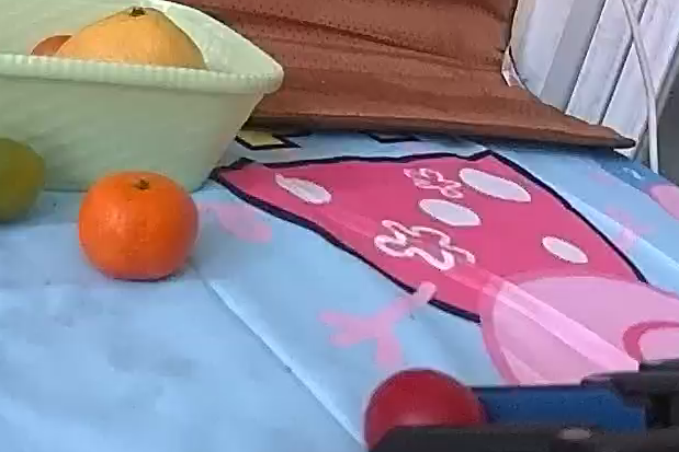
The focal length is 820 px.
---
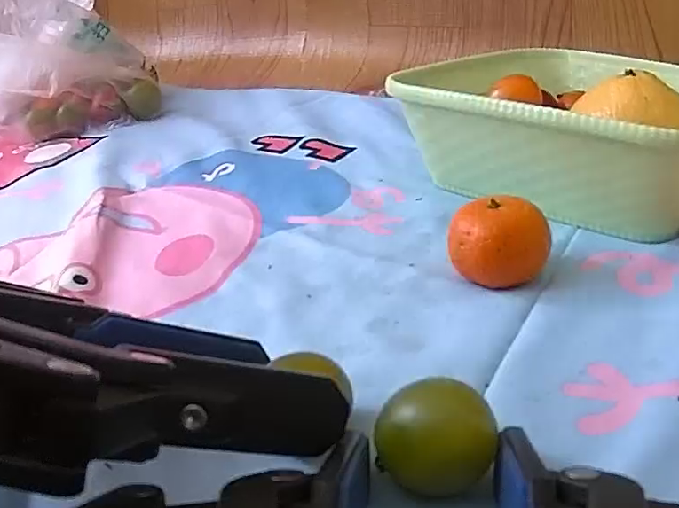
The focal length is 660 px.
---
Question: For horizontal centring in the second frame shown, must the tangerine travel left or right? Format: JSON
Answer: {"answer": "left"}

